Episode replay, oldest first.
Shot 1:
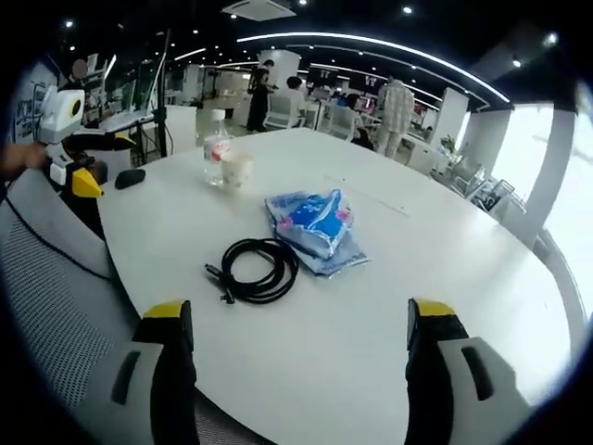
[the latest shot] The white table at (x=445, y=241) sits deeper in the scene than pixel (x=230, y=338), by 0.240m.
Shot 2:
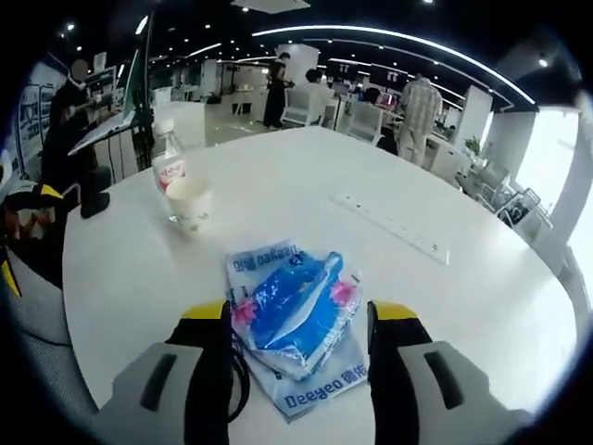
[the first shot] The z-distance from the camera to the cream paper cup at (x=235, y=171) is 0.380m.
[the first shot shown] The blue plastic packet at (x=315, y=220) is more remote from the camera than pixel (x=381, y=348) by 0.113m.
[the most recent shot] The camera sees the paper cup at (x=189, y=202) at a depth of 0.231m.
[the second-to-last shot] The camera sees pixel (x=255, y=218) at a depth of 0.368m.
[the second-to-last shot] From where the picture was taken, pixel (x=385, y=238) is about 0.388m away.
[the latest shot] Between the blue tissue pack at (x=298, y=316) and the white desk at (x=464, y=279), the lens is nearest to the blue tissue pack.
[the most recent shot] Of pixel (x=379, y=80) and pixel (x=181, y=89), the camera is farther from pixel (x=181, y=89).
